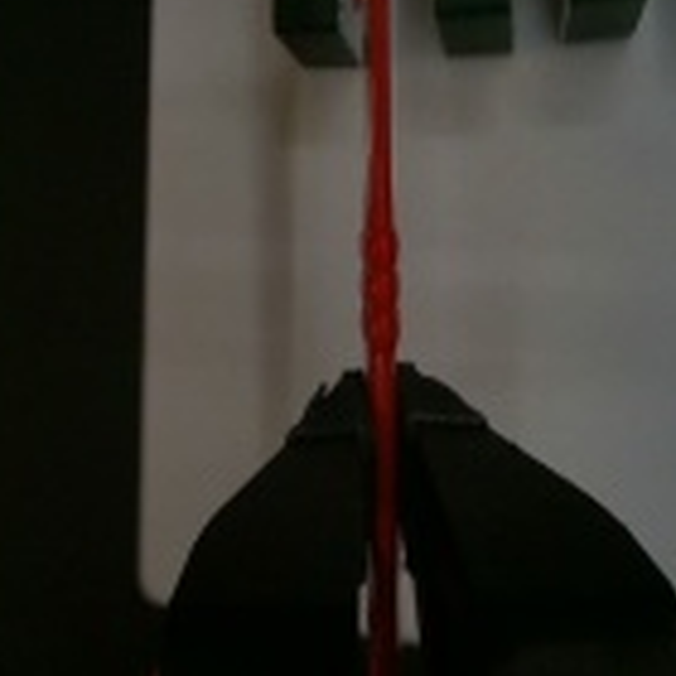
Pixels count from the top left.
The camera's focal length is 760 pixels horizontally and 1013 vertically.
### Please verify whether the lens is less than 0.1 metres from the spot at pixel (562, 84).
No.

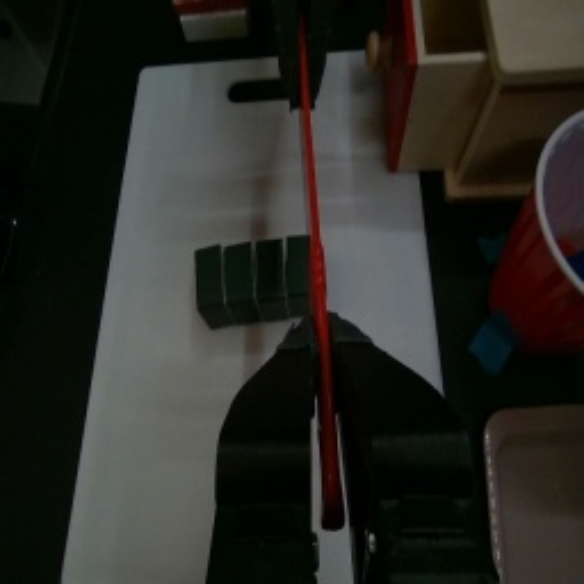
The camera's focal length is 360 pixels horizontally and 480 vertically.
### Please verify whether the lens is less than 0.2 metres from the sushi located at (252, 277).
No.

